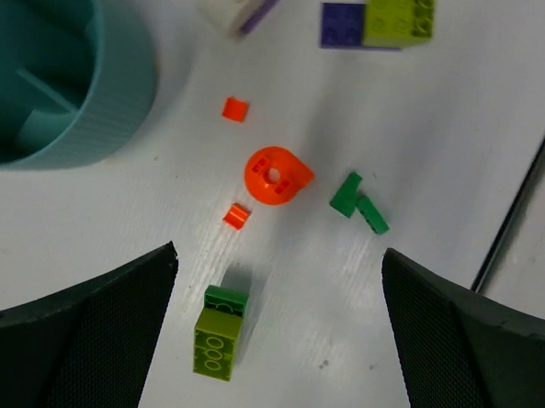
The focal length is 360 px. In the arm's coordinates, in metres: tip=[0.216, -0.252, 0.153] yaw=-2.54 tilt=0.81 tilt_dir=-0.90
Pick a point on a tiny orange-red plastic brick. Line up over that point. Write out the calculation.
Tiny orange-red plastic brick: at (235, 109)
Going straight down, the gripper lands at: (298, 219)
Offset right in the picture ~ -0.050 m
Offset up in the picture ~ 0.088 m
Picture right, in the arm's axes = (cos(yaw), sin(yaw)) = (cos(-2.54), sin(-2.54)) = (-0.824, -0.566)
Picture up, in the arm's axes = (-sin(yaw), cos(yaw)) = (0.566, -0.824)
Move = offset right * picture right + offset up * picture up = -0.050 * (-0.824, -0.566) + 0.088 * (0.566, -0.824) = (0.091, -0.044) m
Target = tip + move = (0.216, -0.252) + (0.091, -0.044) = (0.307, -0.296) m
Distance to move = sqrt(0.091**2 + (-0.044)**2) = 0.101 m
Lined up before moving (within 0.02 m)? 0.101 >= 0.02, so no
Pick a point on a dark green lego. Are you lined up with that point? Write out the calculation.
Dark green lego: at (344, 201)
Going straight down, the gripper lands at: (298, 219)
Offset right in the picture ~ 0.036 m
Offset up in the picture ~ 0.015 m
Picture right, in the arm's axes = (cos(yaw), sin(yaw)) = (cos(-2.54), sin(-2.54)) = (-0.824, -0.566)
Picture up, in the arm's axes = (-sin(yaw), cos(yaw)) = (0.566, -0.824)
Move = offset right * picture right + offset up * picture up = 0.036 * (-0.824, -0.566) + 0.015 * (0.566, -0.824) = (-0.021, -0.033) m
Target = tip + move = (0.216, -0.252) + (-0.021, -0.033) = (0.195, -0.285) m
Distance to move = sqrt((-0.021)**2 + (-0.033)**2) = 0.039 m
Lined up (within 0.02 m)? 0.039 >= 0.02, so no
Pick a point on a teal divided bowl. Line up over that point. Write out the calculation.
Teal divided bowl: at (76, 68)
Going straight down, the gripper lands at: (298, 219)
Offset right in the picture ~ -0.147 m
Offset up in the picture ~ 0.106 m
Picture right, in the arm's axes = (cos(yaw), sin(yaw)) = (cos(-2.54), sin(-2.54)) = (-0.824, -0.566)
Picture up, in the arm's axes = (-sin(yaw), cos(yaw)) = (0.566, -0.824)
Move = offset right * picture right + offset up * picture up = -0.147 * (-0.824, -0.566) + 0.106 * (0.566, -0.824) = (0.181, -0.004) m
Target = tip + move = (0.216, -0.252) + (0.181, -0.004) = (0.397, -0.256) m
Distance to move = sqrt(0.181**2 + (-0.004)**2) = 0.181 m
Lined up before moving (within 0.02 m)? 0.181 >= 0.02, so no
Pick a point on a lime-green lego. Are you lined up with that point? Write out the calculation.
Lime-green lego: at (399, 16)
Going straight down, the gripper lands at: (298, 219)
Offset right in the picture ~ 0.071 m
Offset up in the picture ~ 0.148 m
Picture right, in the arm's axes = (cos(yaw), sin(yaw)) = (cos(-2.54), sin(-2.54)) = (-0.824, -0.566)
Picture up, in the arm's axes = (-sin(yaw), cos(yaw)) = (0.566, -0.824)
Move = offset right * picture right + offset up * picture up = 0.071 * (-0.824, -0.566) + 0.148 * (0.566, -0.824) = (0.025, -0.162) m
Target = tip + move = (0.216, -0.252) + (0.025, -0.162) = (0.241, -0.414) m
Distance to move = sqrt(0.025**2 + (-0.162)**2) = 0.164 m
Lined up (within 0.02 m)? 0.164 >= 0.02, so no
